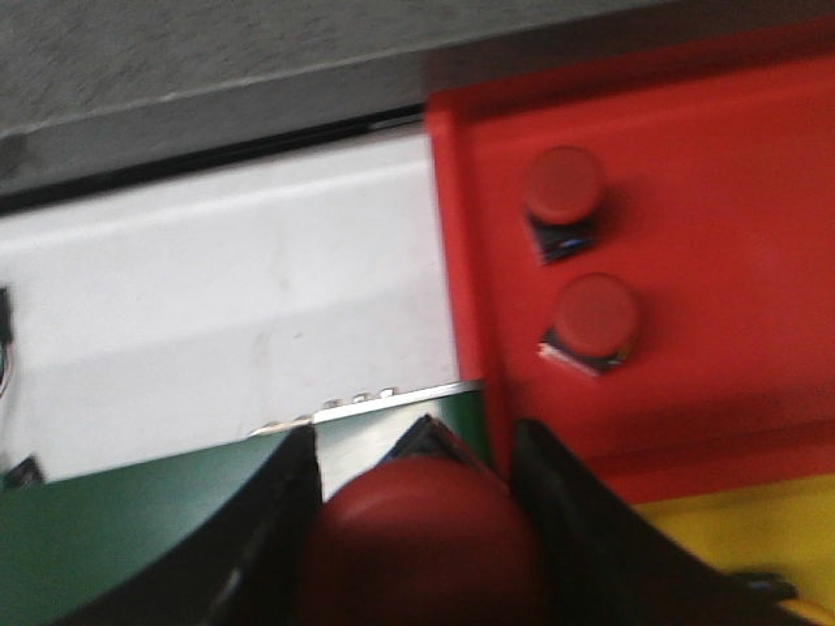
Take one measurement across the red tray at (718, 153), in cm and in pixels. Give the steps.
Real size: about 22.4 cm
Edges: (627, 58), (685, 494)
Size in pixels = sqrt((685 - 627)^2 + (494 - 58)^2) = 440 px
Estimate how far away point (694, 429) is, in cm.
33.3
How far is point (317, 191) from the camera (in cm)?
40.4
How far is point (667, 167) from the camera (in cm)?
36.7
